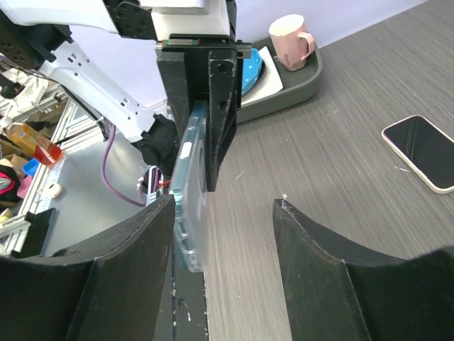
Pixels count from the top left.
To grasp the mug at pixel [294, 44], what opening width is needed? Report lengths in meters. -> ~0.090 meters.
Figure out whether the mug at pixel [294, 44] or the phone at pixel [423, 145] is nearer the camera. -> The phone.
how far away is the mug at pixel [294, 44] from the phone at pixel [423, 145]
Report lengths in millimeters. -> ~354 millimeters.
